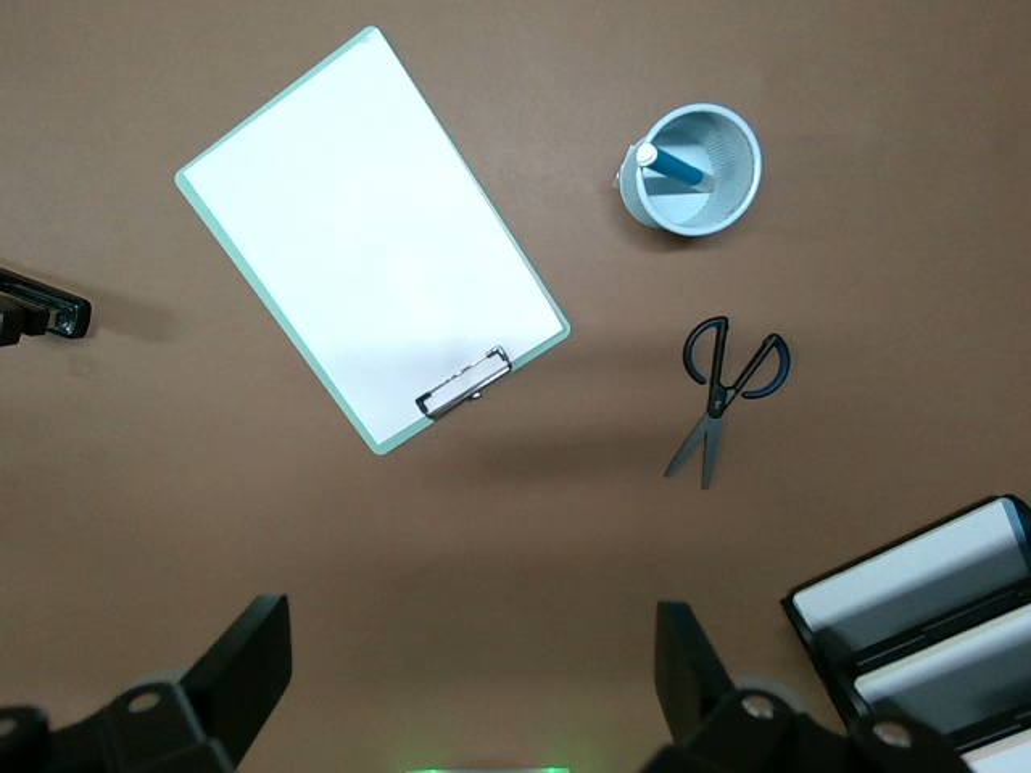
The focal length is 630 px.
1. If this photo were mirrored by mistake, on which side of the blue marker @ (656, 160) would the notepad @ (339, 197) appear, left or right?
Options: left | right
right
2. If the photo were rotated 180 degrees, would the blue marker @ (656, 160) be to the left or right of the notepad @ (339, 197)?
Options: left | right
left
